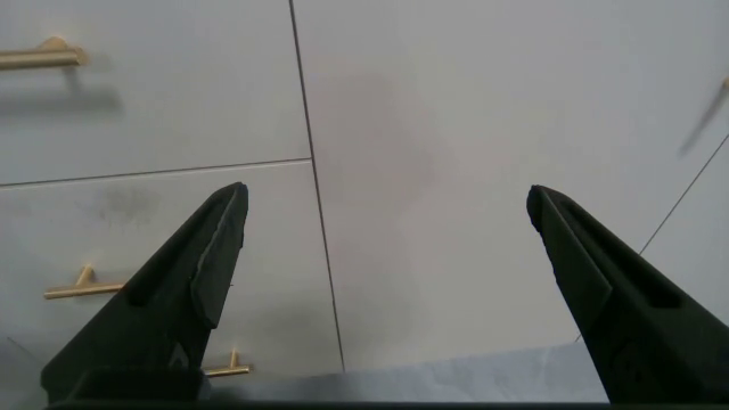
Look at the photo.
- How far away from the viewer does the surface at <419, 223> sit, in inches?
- 16.2 inches
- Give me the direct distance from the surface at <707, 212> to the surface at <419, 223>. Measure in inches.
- 14.5 inches
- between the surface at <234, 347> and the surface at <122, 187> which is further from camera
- The surface at <234, 347>
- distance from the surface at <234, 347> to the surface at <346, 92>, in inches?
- 18.0 inches
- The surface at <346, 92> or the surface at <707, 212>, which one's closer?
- The surface at <346, 92>
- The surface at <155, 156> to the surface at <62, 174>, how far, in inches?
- 3.2 inches
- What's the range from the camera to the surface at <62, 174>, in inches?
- 12.1 inches
